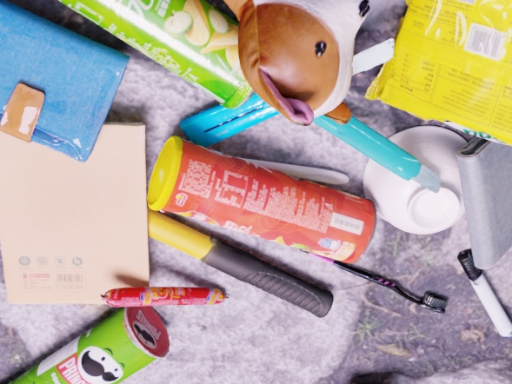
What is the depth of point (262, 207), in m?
0.734
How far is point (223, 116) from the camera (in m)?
0.719
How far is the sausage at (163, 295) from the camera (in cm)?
83.0
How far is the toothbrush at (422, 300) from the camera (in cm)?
87.0
